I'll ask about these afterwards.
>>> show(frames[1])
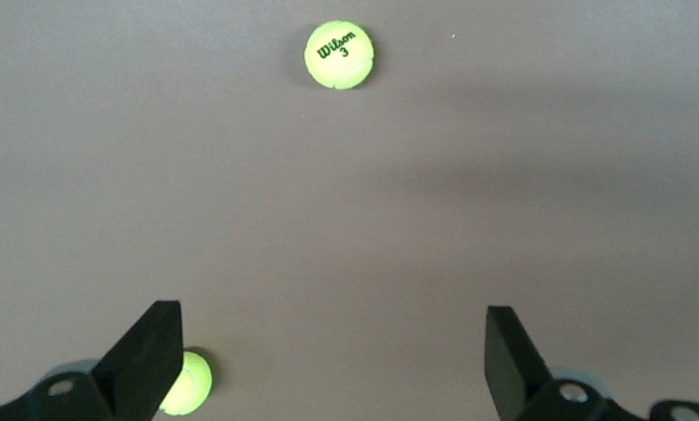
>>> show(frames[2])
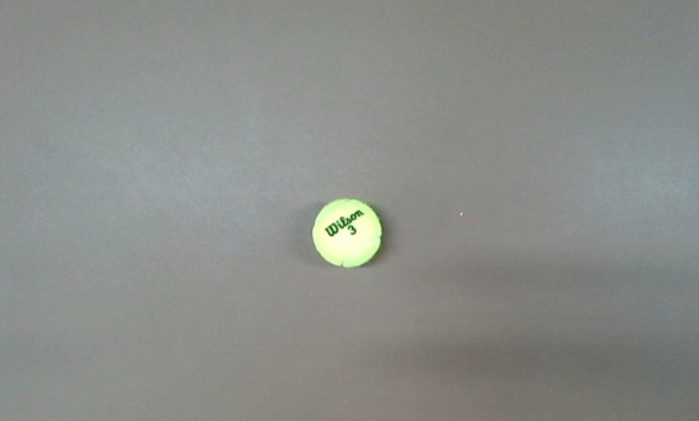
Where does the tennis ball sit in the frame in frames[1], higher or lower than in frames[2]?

higher

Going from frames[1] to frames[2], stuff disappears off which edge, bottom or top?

bottom

